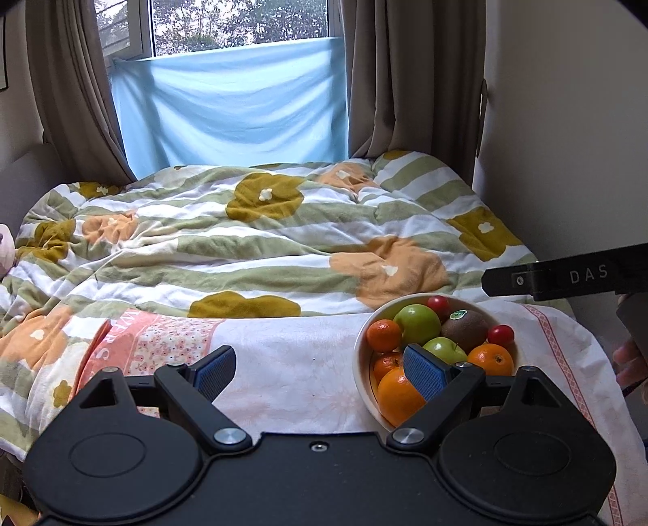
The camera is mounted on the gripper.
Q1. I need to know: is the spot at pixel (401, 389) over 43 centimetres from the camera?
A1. no

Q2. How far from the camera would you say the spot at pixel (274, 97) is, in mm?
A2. 1222 millimetres

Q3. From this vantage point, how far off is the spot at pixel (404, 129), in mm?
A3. 1058 millimetres

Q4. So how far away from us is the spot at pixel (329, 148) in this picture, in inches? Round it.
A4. 55 inches

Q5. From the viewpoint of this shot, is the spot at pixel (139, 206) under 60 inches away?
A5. yes

